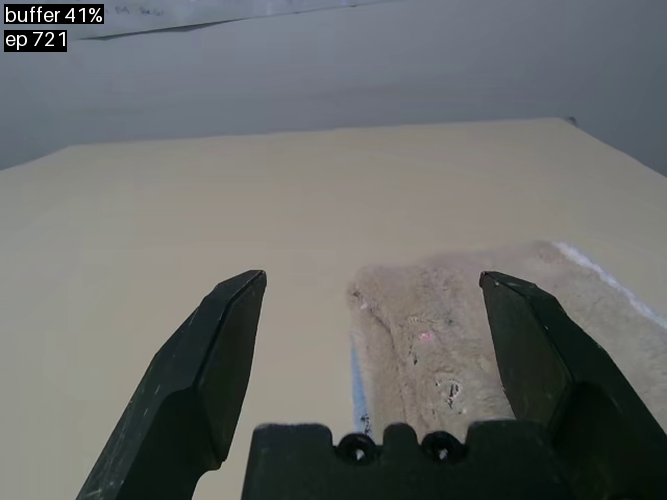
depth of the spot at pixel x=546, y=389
8.3 cm

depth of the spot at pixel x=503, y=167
61.3 cm

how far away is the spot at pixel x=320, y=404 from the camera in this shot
23.9 cm

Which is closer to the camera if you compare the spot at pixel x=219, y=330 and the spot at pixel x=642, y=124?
The spot at pixel x=219, y=330

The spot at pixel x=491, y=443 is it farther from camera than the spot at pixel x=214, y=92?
No

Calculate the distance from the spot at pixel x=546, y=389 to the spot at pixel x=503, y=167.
59.5 cm

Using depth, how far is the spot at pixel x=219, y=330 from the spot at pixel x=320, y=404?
16.7 cm

